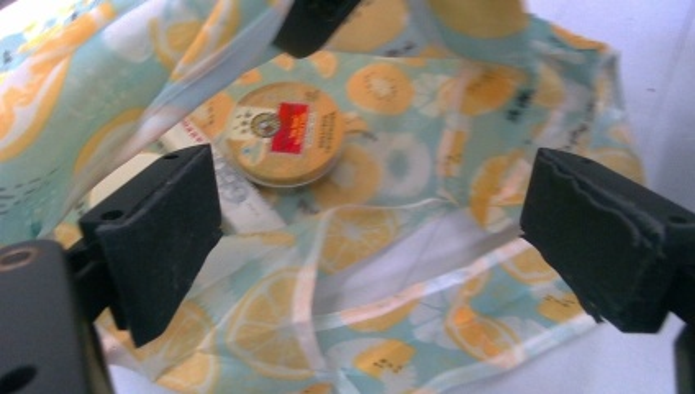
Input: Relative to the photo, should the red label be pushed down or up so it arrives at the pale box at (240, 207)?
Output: down
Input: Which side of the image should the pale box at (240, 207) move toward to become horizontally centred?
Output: right
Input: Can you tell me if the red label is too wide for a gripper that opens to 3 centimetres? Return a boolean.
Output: false
